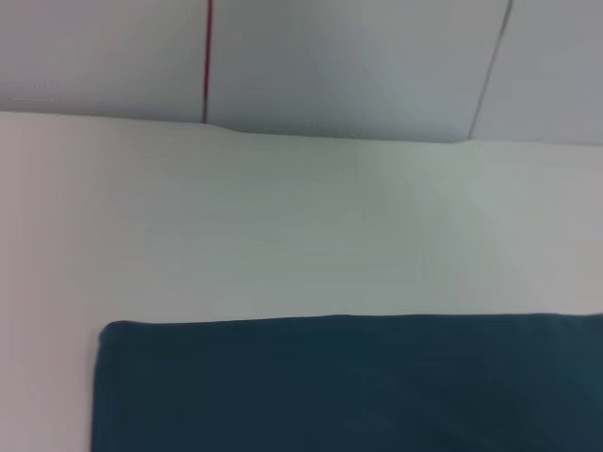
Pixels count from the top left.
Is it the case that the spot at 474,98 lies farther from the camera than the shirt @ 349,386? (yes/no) yes
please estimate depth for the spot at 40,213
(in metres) About 0.543 m from the camera.
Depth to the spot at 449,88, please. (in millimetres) Maybe 821 mm.
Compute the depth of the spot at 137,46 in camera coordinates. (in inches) Roughly 29.0 in from the viewpoint.
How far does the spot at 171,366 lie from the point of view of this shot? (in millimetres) 391 mm.
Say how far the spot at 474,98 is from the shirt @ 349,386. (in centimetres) I get 57.7 cm.
